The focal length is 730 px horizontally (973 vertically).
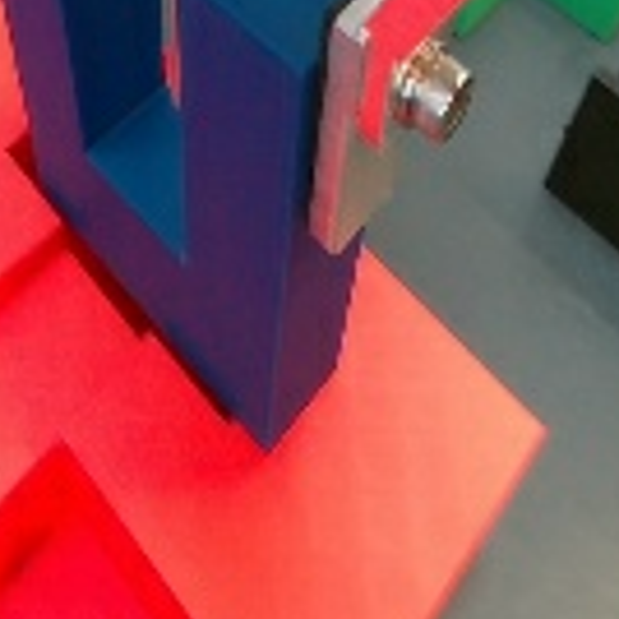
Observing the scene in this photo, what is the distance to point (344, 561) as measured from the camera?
0.185 m

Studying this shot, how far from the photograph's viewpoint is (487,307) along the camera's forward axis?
11.54 inches

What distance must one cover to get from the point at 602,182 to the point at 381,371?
0.145m

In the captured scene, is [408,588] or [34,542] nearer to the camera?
[408,588]

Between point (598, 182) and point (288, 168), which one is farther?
point (598, 182)

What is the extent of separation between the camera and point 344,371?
209mm

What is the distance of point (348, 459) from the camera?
19.7 cm

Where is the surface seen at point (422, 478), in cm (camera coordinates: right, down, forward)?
(3.0, 3.4, 19.8)

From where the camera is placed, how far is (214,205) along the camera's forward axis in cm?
15.3

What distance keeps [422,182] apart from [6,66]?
0.567ft

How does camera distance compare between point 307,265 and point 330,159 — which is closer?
point 330,159

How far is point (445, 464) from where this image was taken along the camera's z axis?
0.660 ft

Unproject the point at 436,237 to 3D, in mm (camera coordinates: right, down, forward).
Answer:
(52, -22, 305)

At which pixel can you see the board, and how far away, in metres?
(353, 565), 0.185 metres

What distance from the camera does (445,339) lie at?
21.8cm

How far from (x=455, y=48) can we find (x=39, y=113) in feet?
0.735

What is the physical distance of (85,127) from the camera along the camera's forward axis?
0.185m

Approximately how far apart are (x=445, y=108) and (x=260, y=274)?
54mm
